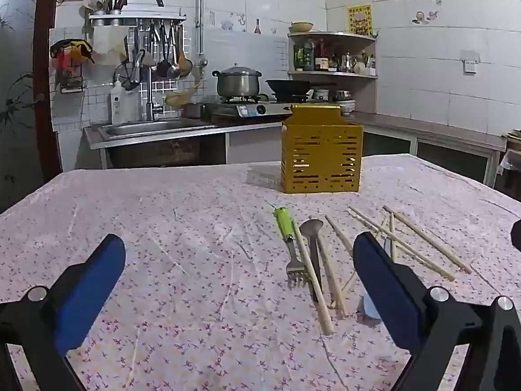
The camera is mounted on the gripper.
<question>Tell me the distance between the camera and the pale chopstick at [325, 321].</question>
<answer>It's roughly 206 mm from the lens.</answer>
<question>500 mm wide hole, the pot at [236, 82] pass or not</question>
<answer>yes</answer>
<question>How far away does the pot at [236, 82] sit from the point where this was shot?</question>
<answer>About 1504 mm.</answer>
